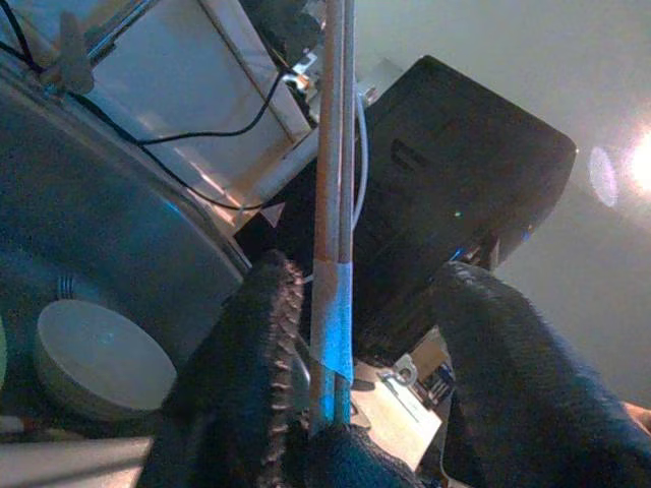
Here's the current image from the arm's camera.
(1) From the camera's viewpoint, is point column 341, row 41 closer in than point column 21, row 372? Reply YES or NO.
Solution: YES.
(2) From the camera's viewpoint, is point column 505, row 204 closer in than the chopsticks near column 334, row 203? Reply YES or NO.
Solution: NO.
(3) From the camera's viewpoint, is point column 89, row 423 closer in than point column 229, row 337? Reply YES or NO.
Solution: NO.
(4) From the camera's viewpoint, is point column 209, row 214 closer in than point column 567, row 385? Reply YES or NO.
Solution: NO.
